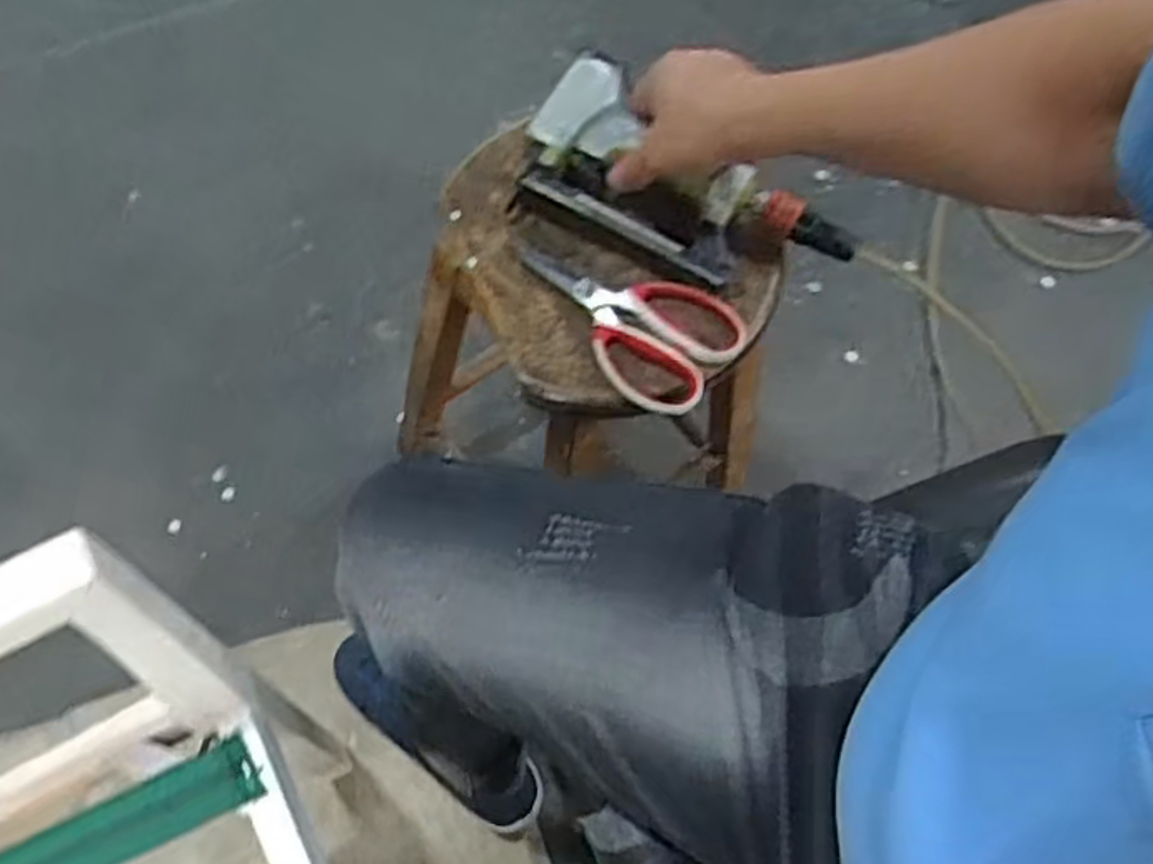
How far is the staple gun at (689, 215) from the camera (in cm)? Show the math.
Endpoints: (575, 57), (851, 260)
Real size ≈ 25.8 cm
Size in the image = √((851 - 575)² + (260 - 57)²) = 343 px
Focal length ≈ 940 px
Depth = focal length × real size / size in the image = 940 × 25.8 / 343 = 70.7 cm
